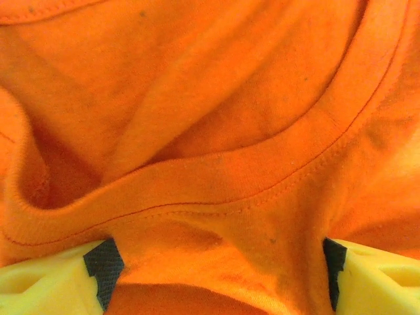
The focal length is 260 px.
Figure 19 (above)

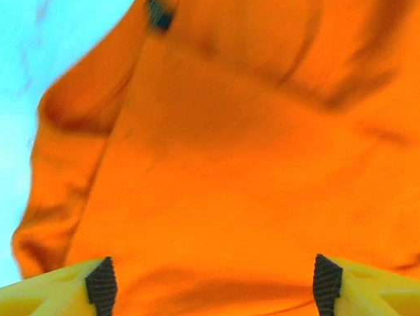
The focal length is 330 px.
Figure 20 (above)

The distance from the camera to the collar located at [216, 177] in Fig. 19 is 9.6 centimeters.
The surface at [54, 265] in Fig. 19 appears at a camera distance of 7.2 centimeters.
